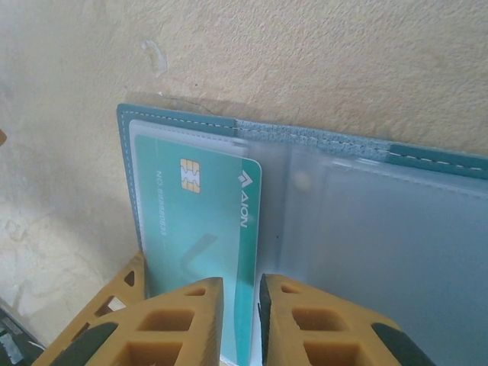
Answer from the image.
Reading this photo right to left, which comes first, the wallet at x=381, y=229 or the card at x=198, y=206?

The wallet

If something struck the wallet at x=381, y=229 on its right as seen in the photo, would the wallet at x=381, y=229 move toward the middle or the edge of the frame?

The middle

